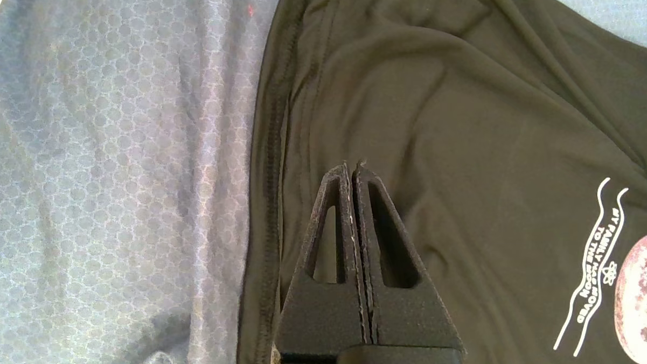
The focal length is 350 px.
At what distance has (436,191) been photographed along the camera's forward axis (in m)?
0.239

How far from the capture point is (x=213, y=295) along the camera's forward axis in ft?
0.562

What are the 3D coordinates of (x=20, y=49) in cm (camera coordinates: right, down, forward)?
(-16.8, -7.3, 19.3)

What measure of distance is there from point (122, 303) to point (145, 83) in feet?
0.382

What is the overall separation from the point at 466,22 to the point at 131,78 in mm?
214

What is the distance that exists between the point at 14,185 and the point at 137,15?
10.6cm

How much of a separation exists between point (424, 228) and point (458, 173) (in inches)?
1.84

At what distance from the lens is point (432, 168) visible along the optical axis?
0.237 metres

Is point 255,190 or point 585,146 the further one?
point 585,146

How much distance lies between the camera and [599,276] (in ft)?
1.003

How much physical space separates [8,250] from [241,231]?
0.384ft

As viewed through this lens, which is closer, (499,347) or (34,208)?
(34,208)

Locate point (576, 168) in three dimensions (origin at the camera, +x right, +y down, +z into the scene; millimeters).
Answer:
(208, -11, 290)

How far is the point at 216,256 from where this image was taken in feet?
0.564

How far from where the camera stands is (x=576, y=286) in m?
0.296

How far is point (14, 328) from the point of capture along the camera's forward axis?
0.596 feet

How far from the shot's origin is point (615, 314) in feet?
1.037

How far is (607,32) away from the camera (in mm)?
296

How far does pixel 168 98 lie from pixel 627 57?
0.368 m

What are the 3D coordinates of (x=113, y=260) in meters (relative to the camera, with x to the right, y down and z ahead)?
(-0.109, 0.041, 0.180)

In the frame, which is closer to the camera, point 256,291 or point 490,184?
point 256,291
